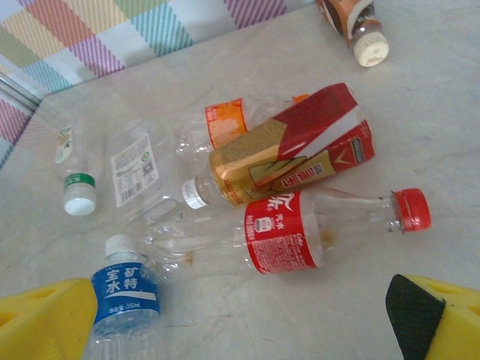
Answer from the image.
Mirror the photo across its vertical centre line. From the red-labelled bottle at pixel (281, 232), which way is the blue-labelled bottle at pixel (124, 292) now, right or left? right
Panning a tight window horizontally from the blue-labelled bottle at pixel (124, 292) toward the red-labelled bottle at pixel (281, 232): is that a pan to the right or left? right
